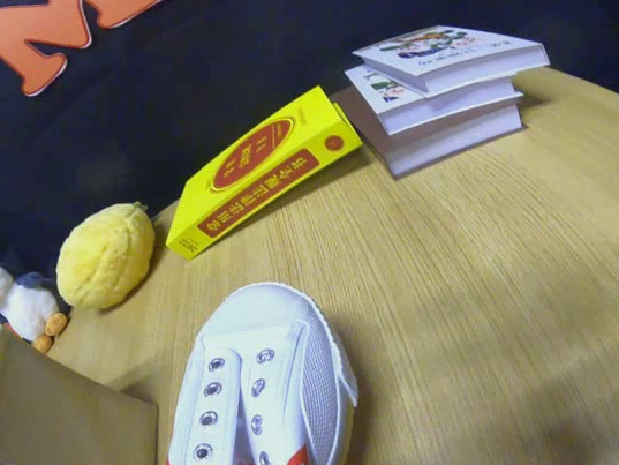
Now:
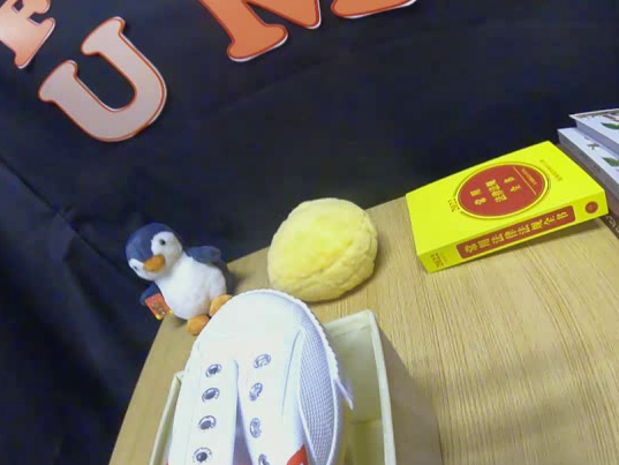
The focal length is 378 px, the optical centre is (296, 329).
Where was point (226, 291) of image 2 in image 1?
[57, 310]
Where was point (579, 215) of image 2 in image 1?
[321, 156]
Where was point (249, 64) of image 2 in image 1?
[42, 95]
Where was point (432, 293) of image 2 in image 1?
[185, 281]
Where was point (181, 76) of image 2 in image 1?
out of view
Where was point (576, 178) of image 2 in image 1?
[321, 116]
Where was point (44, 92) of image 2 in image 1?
out of view
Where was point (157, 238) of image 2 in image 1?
out of view
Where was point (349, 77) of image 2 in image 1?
[128, 82]
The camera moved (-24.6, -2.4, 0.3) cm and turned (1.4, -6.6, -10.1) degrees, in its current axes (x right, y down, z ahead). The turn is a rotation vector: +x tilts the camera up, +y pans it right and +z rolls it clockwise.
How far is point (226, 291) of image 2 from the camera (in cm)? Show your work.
Match in image 1: (57, 310)
Lens distortion: too large to triangulate
Depth: about 67.7 cm
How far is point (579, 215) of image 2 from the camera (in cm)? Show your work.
Match in image 1: (321, 156)
Lens distortion: too large to triangulate
Depth: about 35.3 cm
